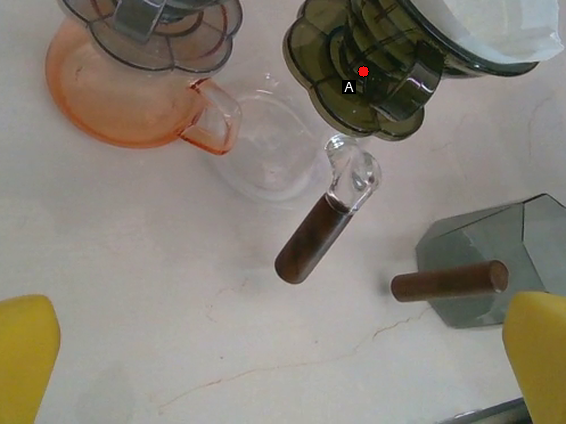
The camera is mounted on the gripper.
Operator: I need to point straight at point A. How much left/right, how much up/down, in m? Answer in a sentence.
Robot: Getting the TCP in line with point A takes 0.043 meters to the right and 0.010 meters up.
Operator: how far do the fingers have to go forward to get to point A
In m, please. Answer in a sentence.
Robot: In the gripper's forward direction, the gap from the tips to point A measures 0.153 meters.
